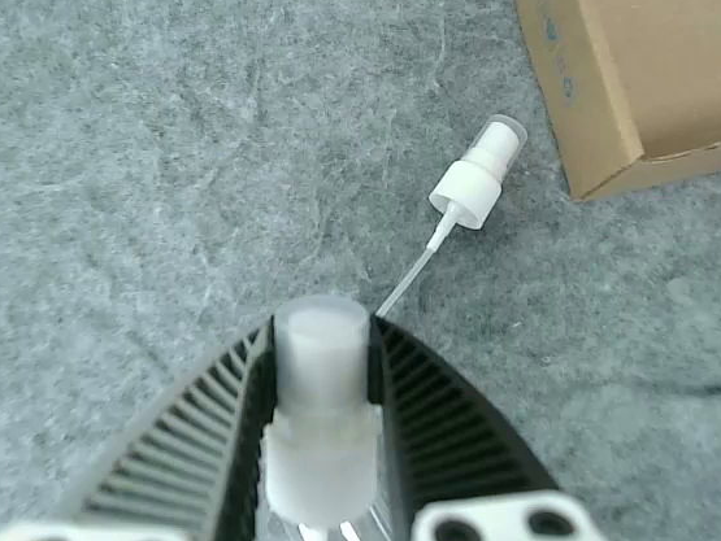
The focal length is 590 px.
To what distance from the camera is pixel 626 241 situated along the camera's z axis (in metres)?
0.23

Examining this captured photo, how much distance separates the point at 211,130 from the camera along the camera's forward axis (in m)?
0.24

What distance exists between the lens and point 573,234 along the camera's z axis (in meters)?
0.23

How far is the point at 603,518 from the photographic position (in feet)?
0.69

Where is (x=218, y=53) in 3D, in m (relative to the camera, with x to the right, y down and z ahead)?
(-0.060, -0.091, 0.247)

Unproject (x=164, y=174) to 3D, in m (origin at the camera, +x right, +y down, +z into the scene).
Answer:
(-0.081, -0.040, 0.242)

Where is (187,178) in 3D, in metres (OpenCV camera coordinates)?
(-0.071, -0.038, 0.241)

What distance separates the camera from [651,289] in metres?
0.22

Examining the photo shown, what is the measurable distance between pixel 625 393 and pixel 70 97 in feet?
0.83

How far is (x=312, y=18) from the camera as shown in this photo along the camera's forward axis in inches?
9.75

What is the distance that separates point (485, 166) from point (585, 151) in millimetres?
36

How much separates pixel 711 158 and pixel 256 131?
0.17m

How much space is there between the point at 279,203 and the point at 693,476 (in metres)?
0.18

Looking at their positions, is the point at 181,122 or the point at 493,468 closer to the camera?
the point at 493,468

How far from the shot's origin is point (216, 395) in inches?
4.19

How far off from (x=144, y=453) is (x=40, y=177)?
0.20 meters

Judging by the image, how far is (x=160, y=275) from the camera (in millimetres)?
235

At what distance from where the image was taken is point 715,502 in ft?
0.69

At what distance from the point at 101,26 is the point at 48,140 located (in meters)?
0.06

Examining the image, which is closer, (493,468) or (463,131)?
(493,468)

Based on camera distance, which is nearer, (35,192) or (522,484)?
(522,484)
